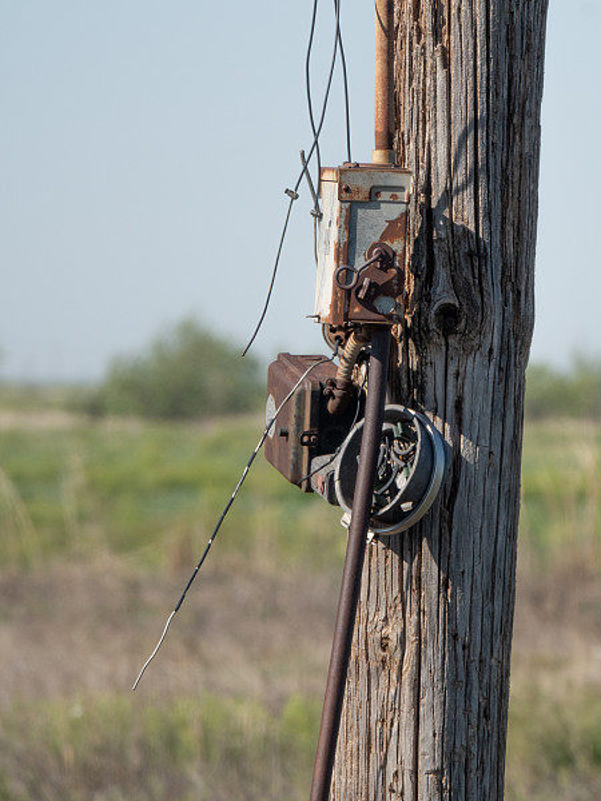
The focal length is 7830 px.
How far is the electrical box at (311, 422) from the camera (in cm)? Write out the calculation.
Endpoints: (314, 355), (305, 491)
Actual size ≈ 19.0 cm
Size in pixels = √((314 - 305)² + (491 - 355)²) = 136 px
Depth = focal length × actual size / size in pixels = 7830 × 19.0 / 136 = 1093.9 cm
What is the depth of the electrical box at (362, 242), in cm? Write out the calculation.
Endpoints: (347, 163), (340, 341)
Actual size ≈ 24.5 cm
Size in pixels = √((347 - 340)² + (341 - 163)²) = 178 px
Depth = focal length × actual size / size in pixels = 7830 × 24.5 / 178 = 1077.7 cm
